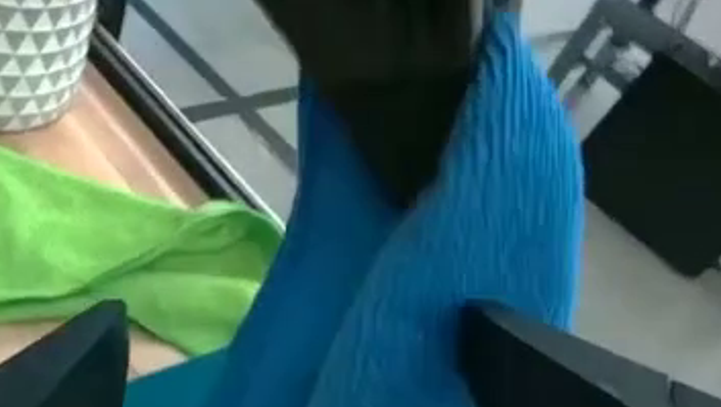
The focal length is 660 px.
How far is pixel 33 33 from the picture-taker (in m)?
0.415

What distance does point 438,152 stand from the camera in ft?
0.418

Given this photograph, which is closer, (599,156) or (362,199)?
(362,199)

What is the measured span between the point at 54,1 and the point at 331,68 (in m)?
0.361

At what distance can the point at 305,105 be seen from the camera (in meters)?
0.138

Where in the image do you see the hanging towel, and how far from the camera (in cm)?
(417,360), 11.5 cm

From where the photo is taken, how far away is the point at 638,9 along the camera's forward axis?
256.3cm

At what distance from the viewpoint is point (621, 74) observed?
115.28 inches

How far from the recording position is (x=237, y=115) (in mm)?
2107

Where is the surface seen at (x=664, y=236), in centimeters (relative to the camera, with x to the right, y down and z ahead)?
(104.4, 11.6, 251.6)

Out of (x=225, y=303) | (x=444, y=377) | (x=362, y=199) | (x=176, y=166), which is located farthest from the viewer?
(x=176, y=166)

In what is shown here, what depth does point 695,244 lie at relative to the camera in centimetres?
247.5

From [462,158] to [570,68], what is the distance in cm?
293.7

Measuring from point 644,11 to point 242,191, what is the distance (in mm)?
2408

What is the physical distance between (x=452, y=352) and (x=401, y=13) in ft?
0.193

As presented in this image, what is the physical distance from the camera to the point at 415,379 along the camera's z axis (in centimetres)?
11.4

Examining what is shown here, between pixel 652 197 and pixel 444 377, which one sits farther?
pixel 652 197

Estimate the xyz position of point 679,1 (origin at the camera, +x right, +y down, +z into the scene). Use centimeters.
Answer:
(113.5, -73.2, 262.9)
